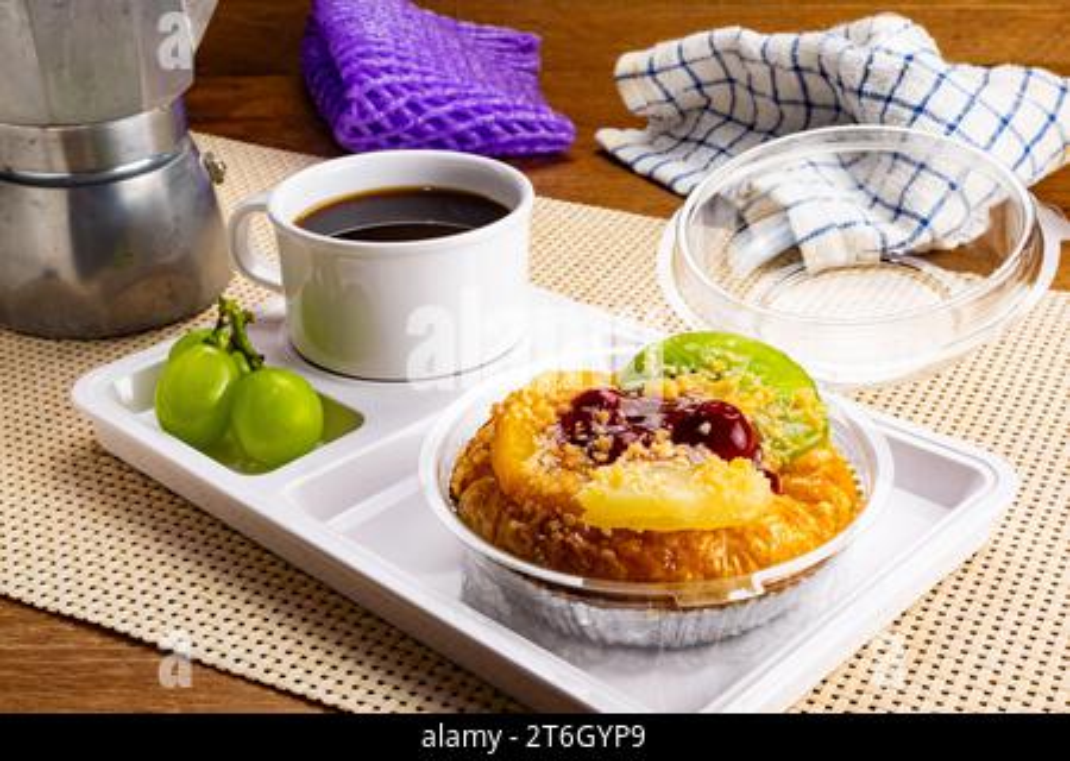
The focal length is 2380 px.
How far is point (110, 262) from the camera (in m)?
0.827
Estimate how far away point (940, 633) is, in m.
0.669
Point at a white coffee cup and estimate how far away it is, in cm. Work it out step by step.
Location: (395, 277)
Edge pixels: (231, 255), (526, 281)
Apparent size = sqrt((526 - 231)**2 + (281 - 255)**2) = 296 px
Actual size ~ 9.6 cm
Depth = focal length * actual size / apparent size = 2380 * 9.6 / 296 = 77.2 cm
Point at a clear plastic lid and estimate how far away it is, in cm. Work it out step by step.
Location: (859, 250)
Edge pixels: (664, 250), (1054, 250)
Apparent size = 1054 - 664 = 390 px
Actual size ~ 14.0 cm
Depth = focal length * actual size / apparent size = 2380 * 14.0 / 390 = 85.4 cm
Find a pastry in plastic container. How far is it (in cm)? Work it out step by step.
Location: (655, 491)
Edge pixels: (431, 500), (888, 476)
Apparent size = sqrt((888 - 431)**2 + (500 - 476)**2) = 458 px
Actual size ~ 12.5 cm
Depth = focal length * actual size / apparent size = 2380 * 12.5 / 458 = 65.0 cm
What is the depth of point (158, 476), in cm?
74.7
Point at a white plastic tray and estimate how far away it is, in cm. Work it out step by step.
Location: (424, 564)
Edge pixels: (103, 443), (930, 586)
Apparent size = sqrt((930 - 103)**2 + (586 - 443)**2) = 839 px
Actual size ~ 24.5 cm
Depth = focal length * actual size / apparent size = 2380 * 24.5 / 839 = 69.5 cm
